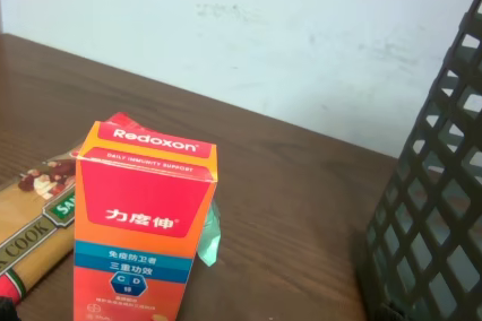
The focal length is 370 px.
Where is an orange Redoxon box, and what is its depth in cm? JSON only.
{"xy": [146, 178], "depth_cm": 17.7}
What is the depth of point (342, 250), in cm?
38.1
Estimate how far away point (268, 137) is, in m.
0.555
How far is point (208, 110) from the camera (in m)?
0.590
